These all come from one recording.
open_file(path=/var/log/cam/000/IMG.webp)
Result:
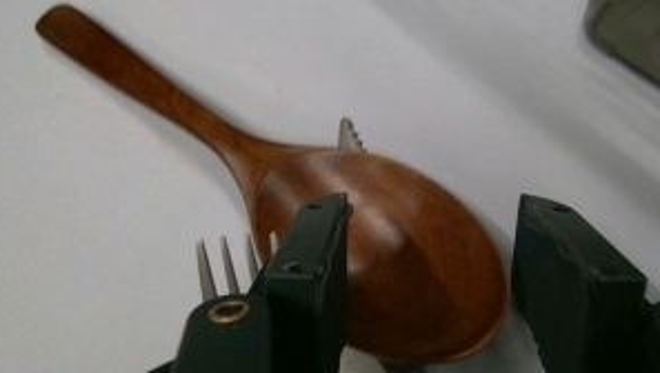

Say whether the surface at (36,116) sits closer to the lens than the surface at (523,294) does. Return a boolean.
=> False
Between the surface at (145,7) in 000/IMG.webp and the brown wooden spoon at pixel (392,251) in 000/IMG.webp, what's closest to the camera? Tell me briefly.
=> Should be the brown wooden spoon at pixel (392,251) in 000/IMG.webp.
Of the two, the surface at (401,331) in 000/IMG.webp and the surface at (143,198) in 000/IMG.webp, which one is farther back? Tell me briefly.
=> The surface at (143,198) in 000/IMG.webp is farther.
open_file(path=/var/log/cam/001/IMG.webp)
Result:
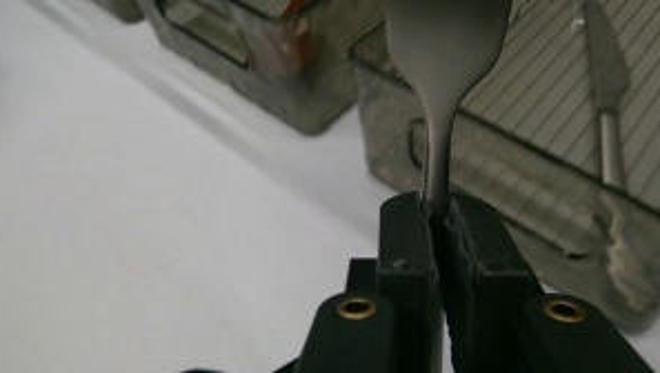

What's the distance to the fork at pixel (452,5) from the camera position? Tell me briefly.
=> Maybe 8.1 cm.
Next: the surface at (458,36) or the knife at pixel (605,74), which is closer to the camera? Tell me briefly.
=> I'd say the surface at (458,36).
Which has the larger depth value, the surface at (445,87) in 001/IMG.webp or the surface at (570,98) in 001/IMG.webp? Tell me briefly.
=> I think the surface at (570,98) in 001/IMG.webp.
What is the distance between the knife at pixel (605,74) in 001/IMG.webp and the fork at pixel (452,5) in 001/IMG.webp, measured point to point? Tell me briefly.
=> That's roughly 23.4 cm.
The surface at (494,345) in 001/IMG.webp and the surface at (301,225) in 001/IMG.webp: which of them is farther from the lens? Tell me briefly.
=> The surface at (301,225) in 001/IMG.webp is more distant.
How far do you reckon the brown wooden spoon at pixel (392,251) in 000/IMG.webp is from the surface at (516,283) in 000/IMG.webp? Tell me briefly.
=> Best guess: 2.5 cm.
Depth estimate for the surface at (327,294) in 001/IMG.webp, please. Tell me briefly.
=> Around 21.5 cm.
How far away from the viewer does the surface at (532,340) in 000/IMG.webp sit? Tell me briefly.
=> That's 10.0 cm.
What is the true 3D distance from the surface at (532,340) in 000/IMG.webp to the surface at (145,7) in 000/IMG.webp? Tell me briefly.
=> My estimate is 16.8 cm.
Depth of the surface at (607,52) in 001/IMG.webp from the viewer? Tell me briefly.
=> 27.7 cm.
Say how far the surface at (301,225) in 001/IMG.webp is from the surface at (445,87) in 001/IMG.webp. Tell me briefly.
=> About 16.2 cm.
